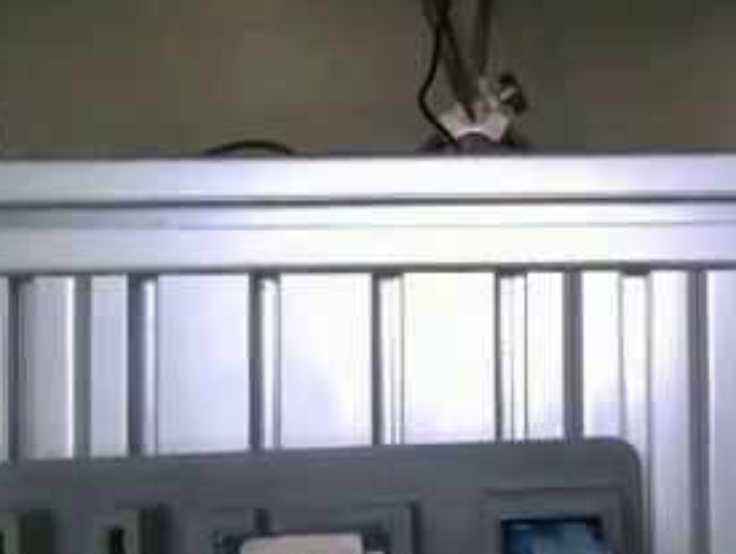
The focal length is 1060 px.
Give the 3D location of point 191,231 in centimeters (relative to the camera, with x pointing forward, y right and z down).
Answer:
(35.4, -5.5, -1.4)

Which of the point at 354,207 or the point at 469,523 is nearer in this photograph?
the point at 469,523

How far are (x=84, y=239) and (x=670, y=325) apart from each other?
0.190m

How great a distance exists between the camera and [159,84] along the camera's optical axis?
1260 mm

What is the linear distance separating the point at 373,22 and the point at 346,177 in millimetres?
922

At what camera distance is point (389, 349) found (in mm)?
339

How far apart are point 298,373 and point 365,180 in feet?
0.214

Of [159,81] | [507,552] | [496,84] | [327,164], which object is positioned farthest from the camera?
[159,81]

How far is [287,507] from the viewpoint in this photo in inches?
12.89

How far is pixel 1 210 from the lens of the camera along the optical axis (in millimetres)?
364

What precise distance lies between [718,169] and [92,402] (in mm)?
213

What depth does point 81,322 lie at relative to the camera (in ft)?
1.169

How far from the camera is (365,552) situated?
31.0 centimetres

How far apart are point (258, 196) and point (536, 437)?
0.386ft

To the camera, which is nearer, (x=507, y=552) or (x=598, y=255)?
(x=507, y=552)

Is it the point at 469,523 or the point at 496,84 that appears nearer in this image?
the point at 469,523

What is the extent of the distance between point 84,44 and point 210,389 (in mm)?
1013

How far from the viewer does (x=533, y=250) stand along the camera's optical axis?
1.096 feet

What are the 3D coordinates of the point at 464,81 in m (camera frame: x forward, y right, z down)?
(0.750, 0.069, -0.136)

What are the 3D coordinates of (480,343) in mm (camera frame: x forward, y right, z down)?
(334, 36, 21)

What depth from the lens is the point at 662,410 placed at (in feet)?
1.054

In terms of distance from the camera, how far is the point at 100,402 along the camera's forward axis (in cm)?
35.1

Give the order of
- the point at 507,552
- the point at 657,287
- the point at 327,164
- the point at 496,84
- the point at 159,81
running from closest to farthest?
the point at 507,552 < the point at 657,287 < the point at 327,164 < the point at 496,84 < the point at 159,81
